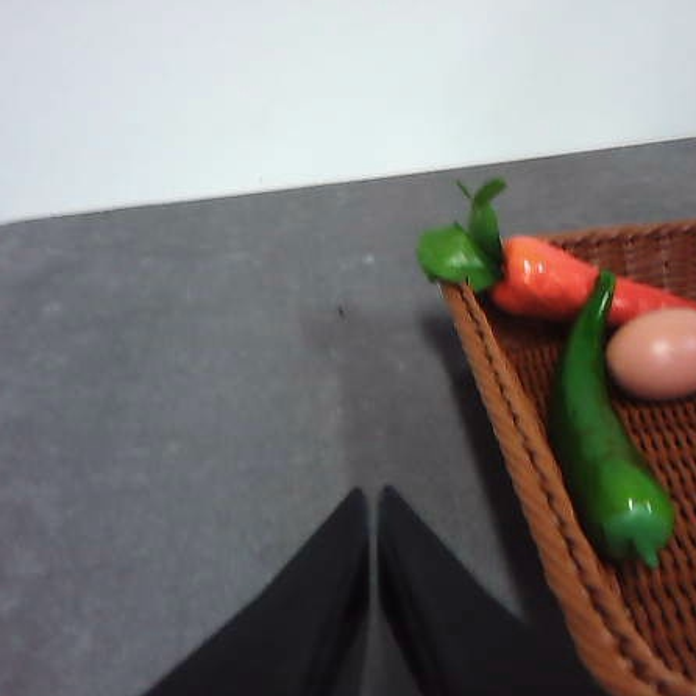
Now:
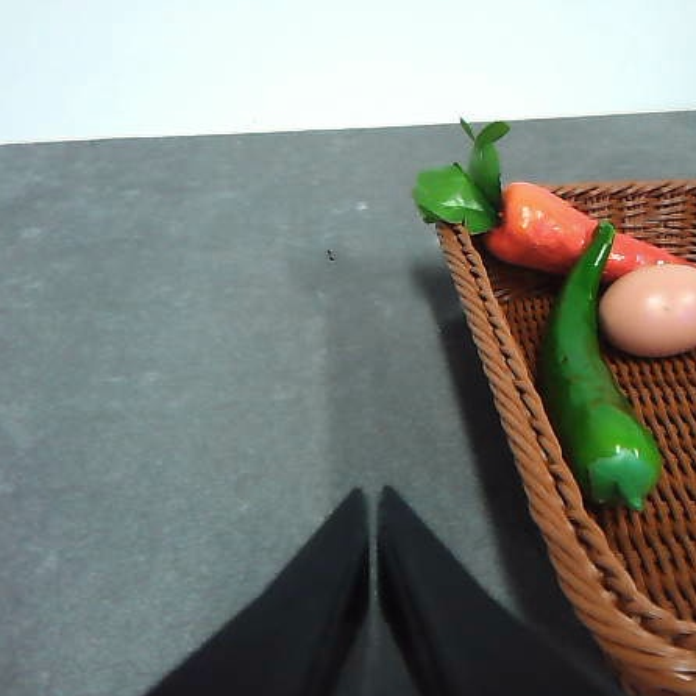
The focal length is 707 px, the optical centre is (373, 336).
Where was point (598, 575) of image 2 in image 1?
[613, 641]
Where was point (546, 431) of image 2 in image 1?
[558, 493]
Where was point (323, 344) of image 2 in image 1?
[338, 403]
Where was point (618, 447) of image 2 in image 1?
[631, 501]
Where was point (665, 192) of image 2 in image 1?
[664, 234]
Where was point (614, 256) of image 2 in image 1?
[616, 303]
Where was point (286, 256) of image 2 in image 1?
[298, 316]
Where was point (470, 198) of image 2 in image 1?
[472, 256]
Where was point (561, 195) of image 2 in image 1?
[560, 246]
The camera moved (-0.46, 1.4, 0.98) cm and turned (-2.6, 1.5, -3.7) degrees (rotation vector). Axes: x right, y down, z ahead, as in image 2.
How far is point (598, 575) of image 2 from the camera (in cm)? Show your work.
Match in image 1: (613, 641)
Lens distortion: small
With the camera's turn undone = (613, 641) rotated by (2.6, -1.5, 3.7) degrees = (570, 615)
Parallax in y = 615 − 575 = 40 px
Pixels from centre = 615 − 336 = 279 px
Depth = (focal length × move down − pixels from centre × move ahead) ÷ parallax = (707 × 1.4 − 279 × 0.98) ÷ 40 = (989.8 − 273.42) ÷ 40 = 716.38 ÷ 40 = 17.9 cm
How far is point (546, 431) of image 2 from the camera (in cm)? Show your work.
Match in image 1: (558, 493)
Lens distortion: small
With the camera's turn undone = (558, 493) rotated by (2.6, -1.5, 3.7) degrees = (527, 470)
Parallax in y = 470 − 431 = 39 px
Pixels from centre = 470 − 336 = 134 px
Depth = (focal length × move down − pixels from centre × move ahead) ÷ parallax = (707 × 1.4 − 134 × 0.98) ÷ 39 = (989.8 − 131.32) ÷ 39 = 858.48 ÷ 39 = 22.0 cm
